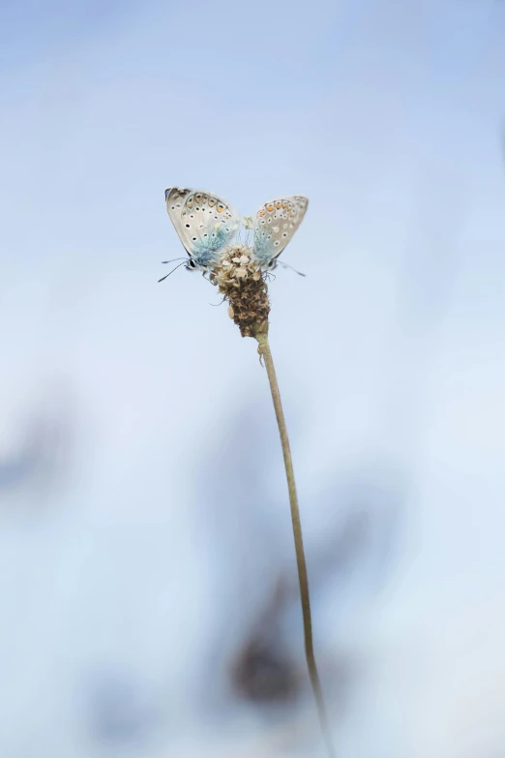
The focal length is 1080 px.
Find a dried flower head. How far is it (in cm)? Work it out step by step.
Position in the image: (243, 289)
Edge pixels: (229, 247), (255, 335)
Apparent size = sqrt((255 - 229)**2 + (335 - 247)**2) = 92 px
True size ~ 1.9 cm
Distance from the camera = focal length * true size / apparent size = 1080 * 1.9 / 92 = 22.3 cm
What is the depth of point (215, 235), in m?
0.239
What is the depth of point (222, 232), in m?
0.240
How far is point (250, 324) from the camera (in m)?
0.224
